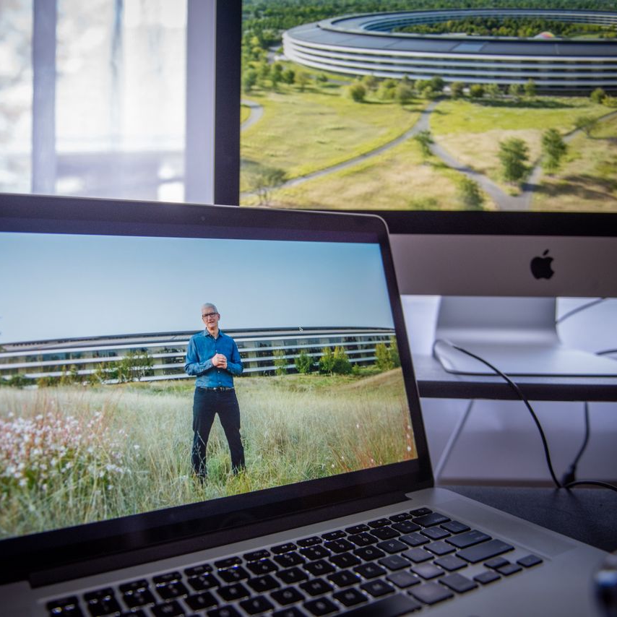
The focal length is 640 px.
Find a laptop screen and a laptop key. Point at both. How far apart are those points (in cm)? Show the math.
Laptop screen: pixel (165, 375), depth ≈ 42.8 cm
Laptop key: pixel (485, 550), depth ≈ 40.5 cm
Gap across the image ≈ 23.2 cm
Depth gap = 42.8 - 40.5 = 2.3 cm
Total distance = √(gap across the image² + depth gap²) = √(23.2² + 2.3²) = 23.3 cm
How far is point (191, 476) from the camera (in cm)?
41.7
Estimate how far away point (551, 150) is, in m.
0.619
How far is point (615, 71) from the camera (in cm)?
61.8
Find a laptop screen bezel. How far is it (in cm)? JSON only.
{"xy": [156, 521], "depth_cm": 39.7}
